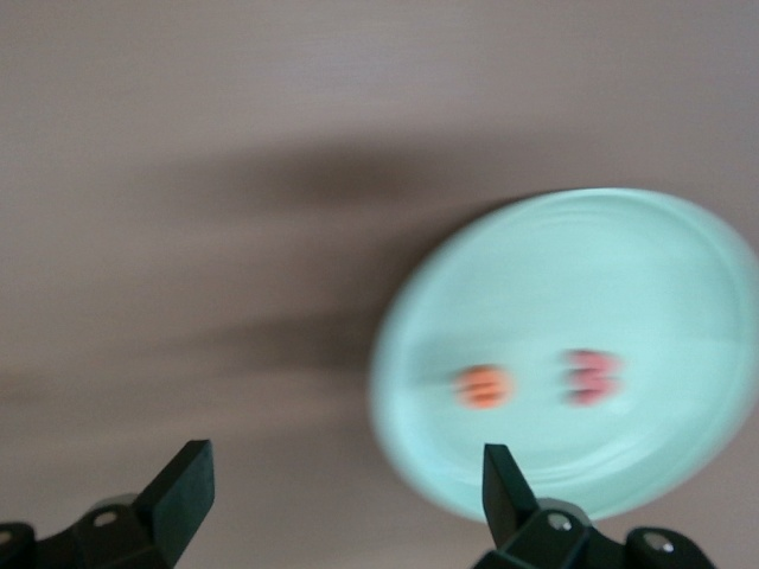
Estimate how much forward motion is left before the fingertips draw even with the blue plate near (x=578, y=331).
0.090 m
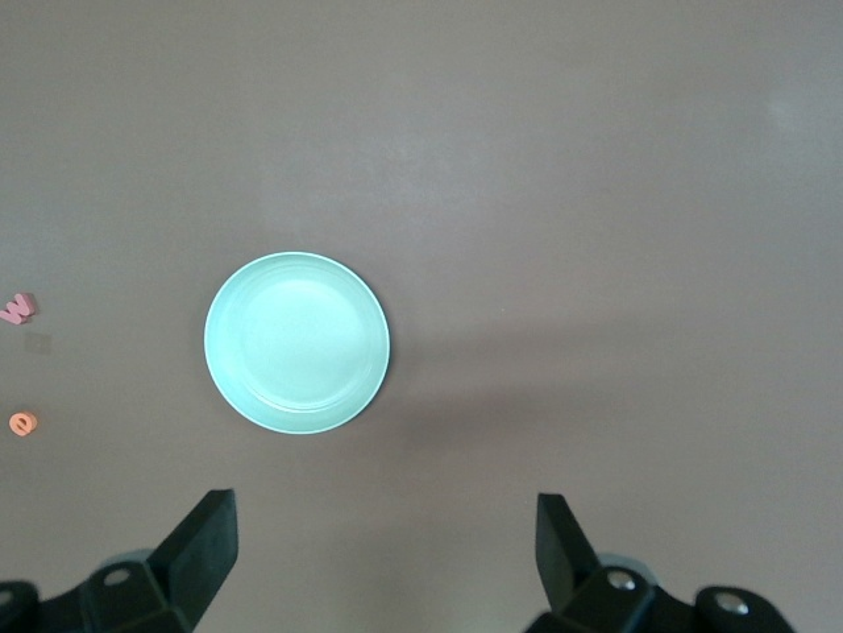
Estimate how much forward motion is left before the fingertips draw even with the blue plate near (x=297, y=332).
0.402 m
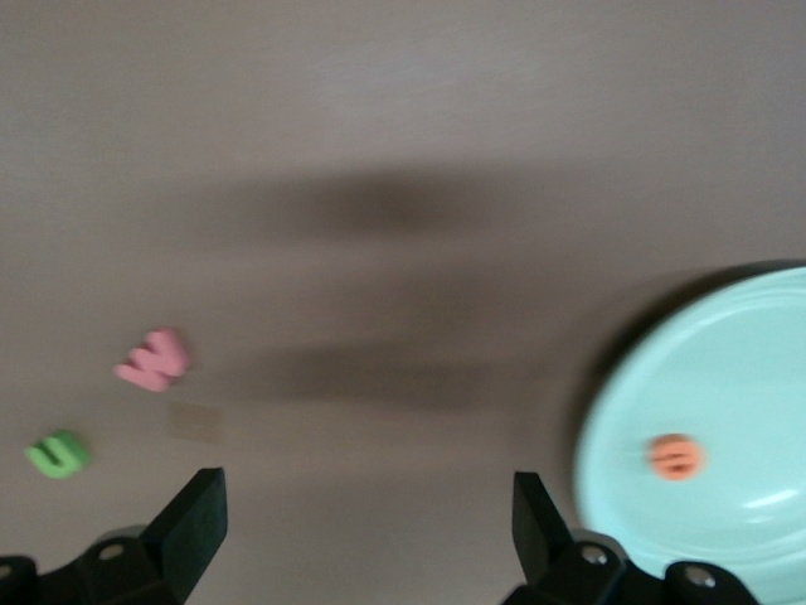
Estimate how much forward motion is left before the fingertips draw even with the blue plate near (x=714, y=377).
0.084 m
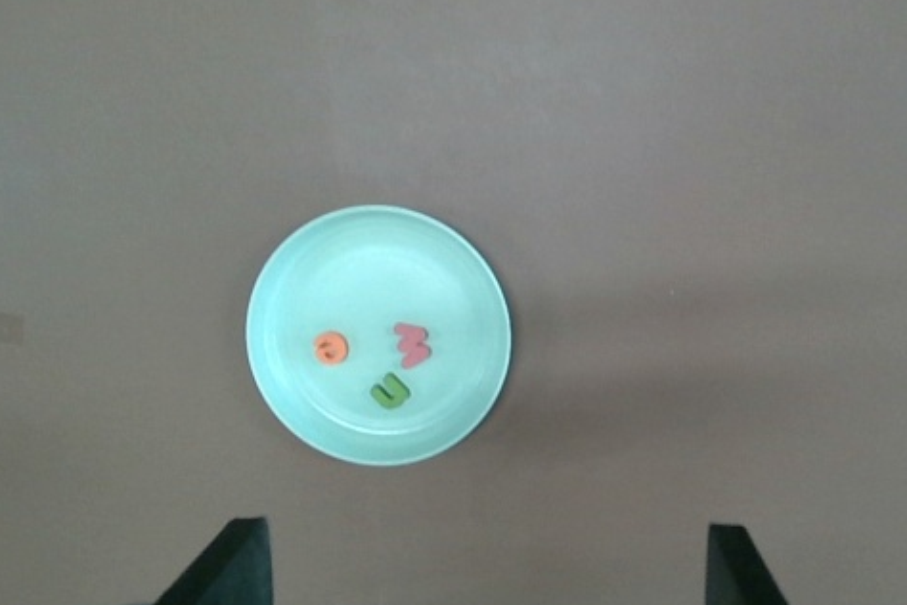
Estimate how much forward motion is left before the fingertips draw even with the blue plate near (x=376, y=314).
0.409 m
